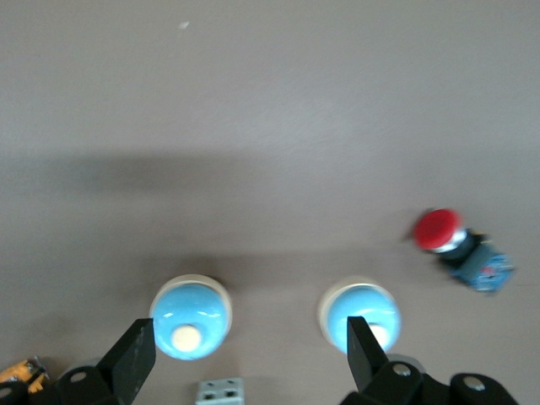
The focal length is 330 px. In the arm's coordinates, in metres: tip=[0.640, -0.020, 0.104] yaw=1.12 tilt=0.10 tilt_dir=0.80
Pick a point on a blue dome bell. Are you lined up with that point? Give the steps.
Blue dome bell: at (191, 318)
Spot straight below the gripper: (245, 258)
Offset right in the image ≈ -0.039 m
Offset up in the image ≈ -0.031 m
Image right, in the arm's axes = (cos(yaw), sin(yaw)) = (cos(1.12), sin(1.12)) = (0.436, 0.900)
Image up, in the arm's axes = (-sin(yaw), cos(yaw)) = (-0.900, 0.436)
Move = offset right * image right + offset up * image up = -0.039 * (0.436, 0.900) + (-0.031) * (-0.900, 0.436) = (0.011, -0.049) m
Target = tip + move = (0.640, -0.020) + (0.011, -0.049) = (0.651, -0.069) m
Length of the move = sqrt(0.011^2 + (-0.049)^2) = 0.050 m
Lined up (within 0.02 m)? 0.050 >= 0.02, so no
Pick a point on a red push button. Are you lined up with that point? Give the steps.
Red push button: at (439, 229)
Spot straight below the gripper: (245, 258)
Offset right in the image ≈ 0.151 m
Offset up in the image ≈ 0.024 m
Image right, in the arm's axes = (cos(yaw), sin(yaw)) = (cos(1.12), sin(1.12)) = (0.436, 0.900)
Image up, in the arm's axes = (-sin(yaw), cos(yaw)) = (-0.900, 0.436)
Move = offset right * image right + offset up * image up = 0.151 * (0.436, 0.900) + 0.024 * (-0.900, 0.436) = (0.044, 0.146) m
Target = tip + move = (0.640, -0.020) + (0.044, 0.146) = (0.684, 0.126) m
Length of the move = sqrt(0.044^2 + 0.146^2) = 0.152 m
Lined up (within 0.02 m)? 0.152 >= 0.02, so no
